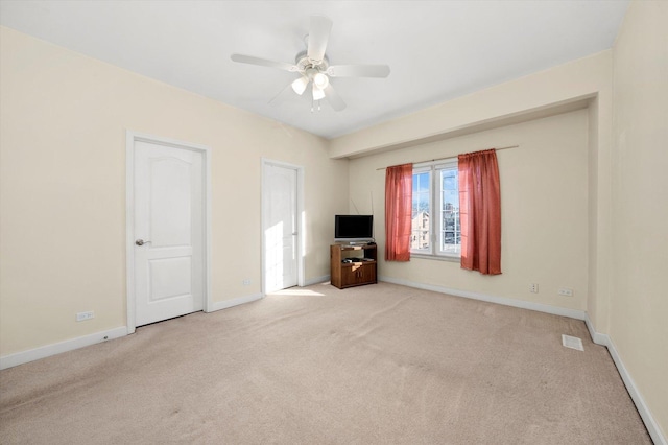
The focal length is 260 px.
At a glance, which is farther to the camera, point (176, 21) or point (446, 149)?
point (446, 149)

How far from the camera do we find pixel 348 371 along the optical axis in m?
2.08

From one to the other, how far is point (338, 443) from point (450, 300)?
299 cm

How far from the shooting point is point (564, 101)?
109 inches

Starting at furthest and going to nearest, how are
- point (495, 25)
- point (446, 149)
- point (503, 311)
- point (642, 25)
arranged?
point (446, 149) → point (503, 311) → point (495, 25) → point (642, 25)

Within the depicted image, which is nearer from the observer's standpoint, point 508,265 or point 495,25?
point 495,25

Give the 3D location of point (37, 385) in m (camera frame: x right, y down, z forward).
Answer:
(-2.19, 1.20, 1.92)

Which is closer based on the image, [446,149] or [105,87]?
[105,87]

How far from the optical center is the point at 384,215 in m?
5.06

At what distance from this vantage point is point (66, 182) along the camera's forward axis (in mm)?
2428

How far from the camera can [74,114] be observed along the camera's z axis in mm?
2480

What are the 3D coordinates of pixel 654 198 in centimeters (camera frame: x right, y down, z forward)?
(186, -14, 151)

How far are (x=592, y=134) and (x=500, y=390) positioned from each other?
2846 mm

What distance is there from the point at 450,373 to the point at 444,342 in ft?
1.83

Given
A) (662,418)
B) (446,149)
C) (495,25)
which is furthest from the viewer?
(446,149)

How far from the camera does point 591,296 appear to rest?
2.83 meters

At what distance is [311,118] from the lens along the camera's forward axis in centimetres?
414

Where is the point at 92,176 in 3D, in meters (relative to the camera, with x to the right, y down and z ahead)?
(-2.39, -0.46, 2.57)

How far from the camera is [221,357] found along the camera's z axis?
2.30m

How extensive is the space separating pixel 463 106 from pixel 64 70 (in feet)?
14.3

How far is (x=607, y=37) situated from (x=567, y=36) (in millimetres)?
384

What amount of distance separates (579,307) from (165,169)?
5256 millimetres

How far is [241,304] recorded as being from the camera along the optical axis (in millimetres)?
3748
